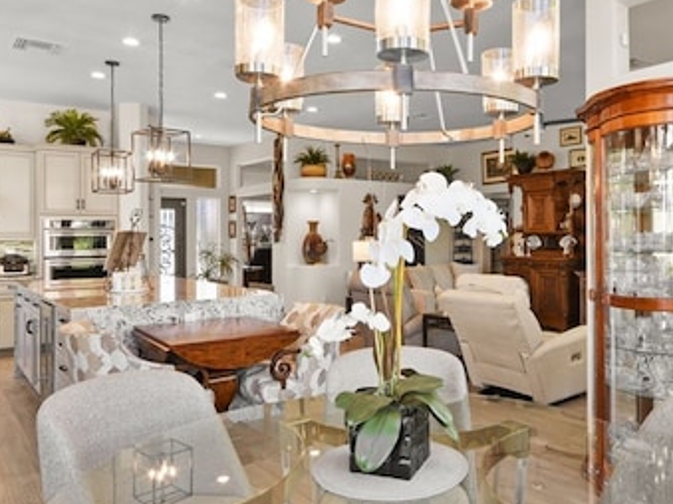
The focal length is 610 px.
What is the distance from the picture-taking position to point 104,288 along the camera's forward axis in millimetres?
5370

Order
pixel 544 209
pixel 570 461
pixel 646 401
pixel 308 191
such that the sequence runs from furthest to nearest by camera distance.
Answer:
1. pixel 308 191
2. pixel 544 209
3. pixel 646 401
4. pixel 570 461

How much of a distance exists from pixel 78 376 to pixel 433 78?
276 cm

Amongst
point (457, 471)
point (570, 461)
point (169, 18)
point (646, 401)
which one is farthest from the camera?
point (169, 18)

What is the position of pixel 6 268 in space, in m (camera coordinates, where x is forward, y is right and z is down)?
(7.23, -3.61, 0.18)

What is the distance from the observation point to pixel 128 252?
17.5 ft

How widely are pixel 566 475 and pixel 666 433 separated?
33 cm

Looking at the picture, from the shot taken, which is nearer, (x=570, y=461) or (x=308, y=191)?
(x=570, y=461)

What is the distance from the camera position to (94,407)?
1946 millimetres

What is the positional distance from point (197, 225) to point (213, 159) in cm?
127

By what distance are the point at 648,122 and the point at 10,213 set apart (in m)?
6.70

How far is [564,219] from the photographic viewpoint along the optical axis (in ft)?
24.2

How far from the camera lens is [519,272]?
781 centimetres

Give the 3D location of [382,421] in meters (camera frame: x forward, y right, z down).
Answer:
(1.44, 0.11, 0.40)

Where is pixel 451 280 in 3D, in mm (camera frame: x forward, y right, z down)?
(8523, 1661, 405)

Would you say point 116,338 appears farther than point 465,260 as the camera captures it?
No

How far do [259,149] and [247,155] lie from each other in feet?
1.73

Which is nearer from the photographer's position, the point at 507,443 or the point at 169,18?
the point at 507,443

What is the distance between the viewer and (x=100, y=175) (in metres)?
6.36

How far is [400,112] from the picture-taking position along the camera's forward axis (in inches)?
99.5

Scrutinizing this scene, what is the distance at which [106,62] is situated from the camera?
5795 millimetres

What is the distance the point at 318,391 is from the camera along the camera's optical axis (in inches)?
161

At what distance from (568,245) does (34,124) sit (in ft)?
21.6
